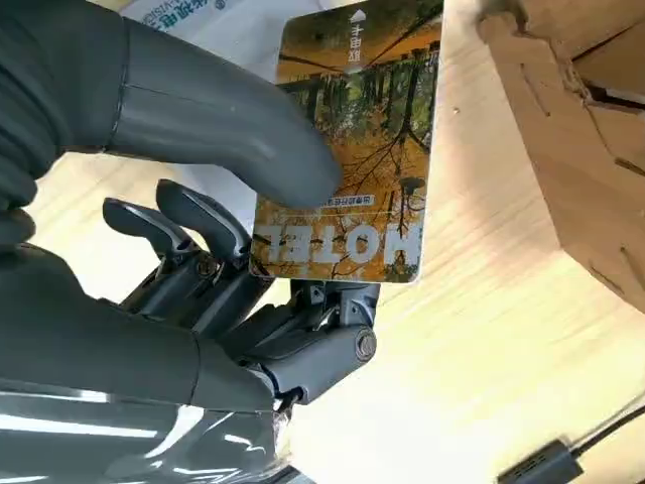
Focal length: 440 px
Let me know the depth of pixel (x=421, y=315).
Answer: ~28.0 centimetres
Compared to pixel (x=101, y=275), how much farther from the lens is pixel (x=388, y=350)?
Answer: ~5.7 centimetres
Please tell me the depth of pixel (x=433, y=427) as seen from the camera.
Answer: ~34.0 centimetres
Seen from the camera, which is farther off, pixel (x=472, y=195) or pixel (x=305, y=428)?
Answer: Pixel (x=305, y=428)
